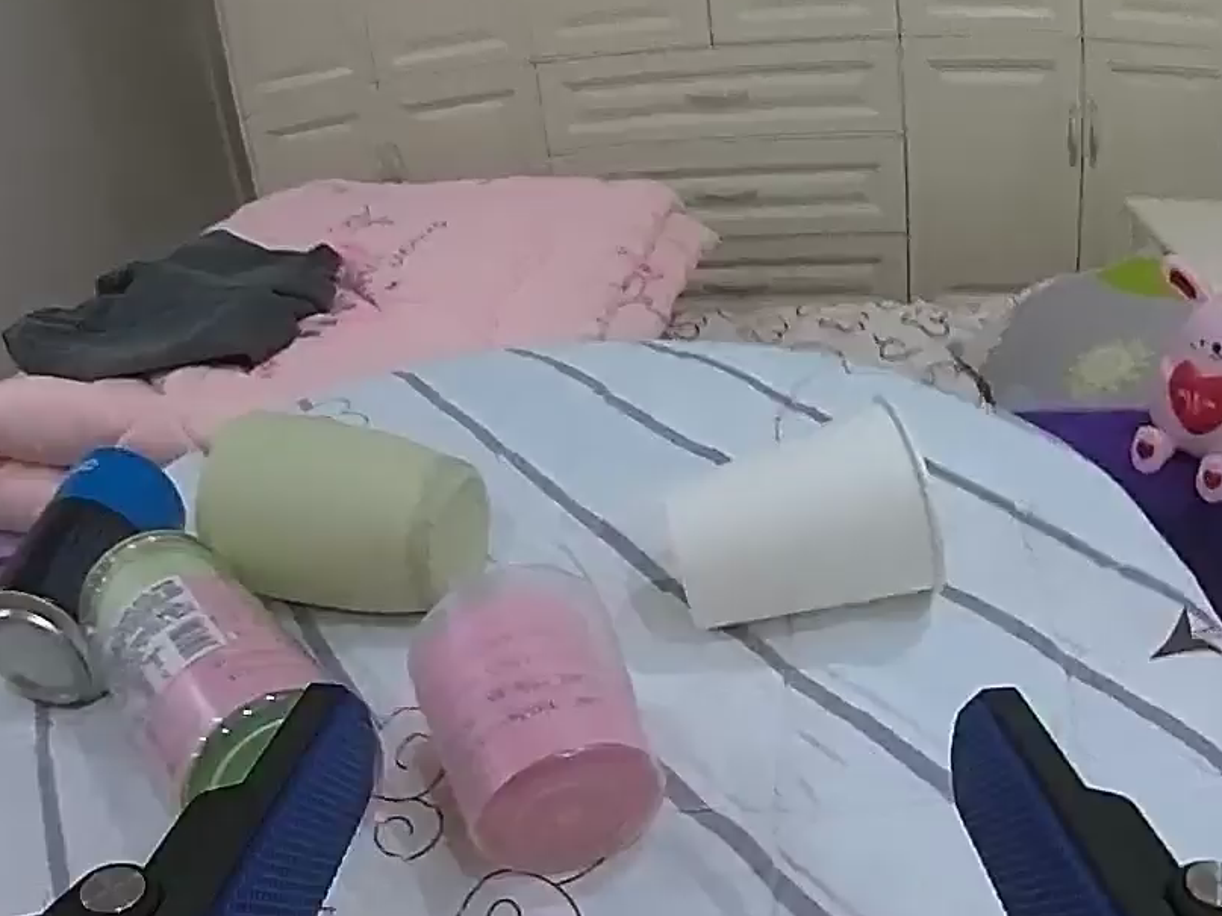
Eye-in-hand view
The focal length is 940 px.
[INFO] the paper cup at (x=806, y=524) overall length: 0.085m
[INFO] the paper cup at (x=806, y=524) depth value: 0.297m
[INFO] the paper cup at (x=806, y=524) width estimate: 0.057m
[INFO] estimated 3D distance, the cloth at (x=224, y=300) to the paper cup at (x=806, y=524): 0.967m
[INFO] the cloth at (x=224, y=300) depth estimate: 1.043m
